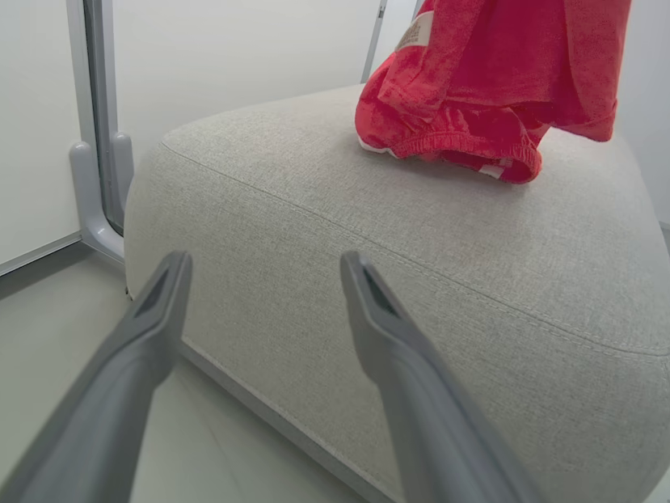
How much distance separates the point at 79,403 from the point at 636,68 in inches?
55.83

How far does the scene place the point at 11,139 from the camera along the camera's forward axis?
18.86 inches

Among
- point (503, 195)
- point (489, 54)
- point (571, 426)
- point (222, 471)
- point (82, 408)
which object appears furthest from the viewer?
point (222, 471)

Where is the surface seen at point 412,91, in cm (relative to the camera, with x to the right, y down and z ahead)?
(6.4, -13.3, 33.1)

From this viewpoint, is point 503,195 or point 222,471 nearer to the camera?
point 503,195

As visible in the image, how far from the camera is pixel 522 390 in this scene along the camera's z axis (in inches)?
10.94

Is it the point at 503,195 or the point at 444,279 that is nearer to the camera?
the point at 444,279

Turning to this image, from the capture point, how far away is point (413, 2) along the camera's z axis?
1.30m

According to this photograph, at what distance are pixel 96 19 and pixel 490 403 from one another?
26.88 inches

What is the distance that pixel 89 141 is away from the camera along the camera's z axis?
595 millimetres

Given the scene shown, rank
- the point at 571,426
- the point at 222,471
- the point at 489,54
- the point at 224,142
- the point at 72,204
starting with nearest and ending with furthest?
1. the point at 571,426
2. the point at 489,54
3. the point at 224,142
4. the point at 222,471
5. the point at 72,204

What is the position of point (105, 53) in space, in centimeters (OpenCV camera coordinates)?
(-35.7, -31.1, 55.6)

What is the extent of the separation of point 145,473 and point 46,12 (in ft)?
1.98

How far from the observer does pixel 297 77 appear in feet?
3.50

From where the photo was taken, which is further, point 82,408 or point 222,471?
point 222,471

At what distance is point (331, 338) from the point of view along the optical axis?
33.4cm

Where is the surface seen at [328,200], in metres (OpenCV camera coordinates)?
(-0.006, -0.044, 0.341)

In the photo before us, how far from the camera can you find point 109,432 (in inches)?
2.33

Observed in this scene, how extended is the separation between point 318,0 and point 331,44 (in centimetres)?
16.5

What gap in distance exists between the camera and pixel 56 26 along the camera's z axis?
0.47 m

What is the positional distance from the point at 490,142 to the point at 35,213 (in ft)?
2.09

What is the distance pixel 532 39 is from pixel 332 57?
99.6cm

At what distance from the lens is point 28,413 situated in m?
0.45
